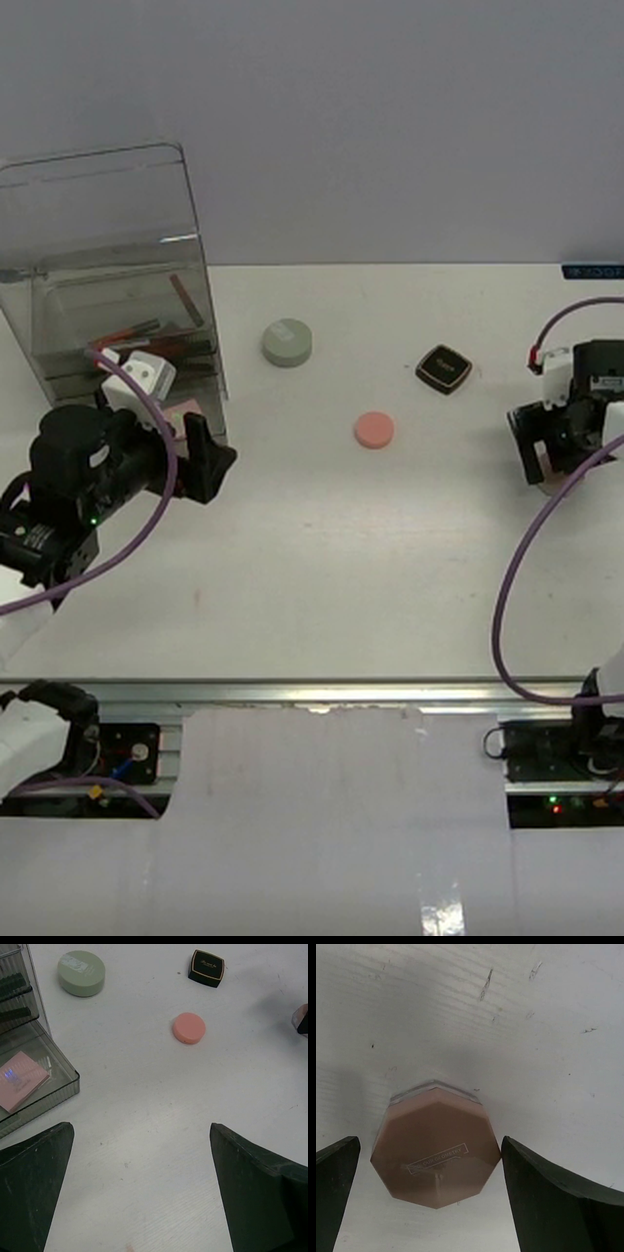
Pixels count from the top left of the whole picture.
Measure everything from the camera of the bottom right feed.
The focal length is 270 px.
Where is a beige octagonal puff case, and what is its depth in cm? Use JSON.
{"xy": [436, 1150], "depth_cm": 13.5}
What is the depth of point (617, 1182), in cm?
19.5
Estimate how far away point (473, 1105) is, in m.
0.138
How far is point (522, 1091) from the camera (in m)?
0.158
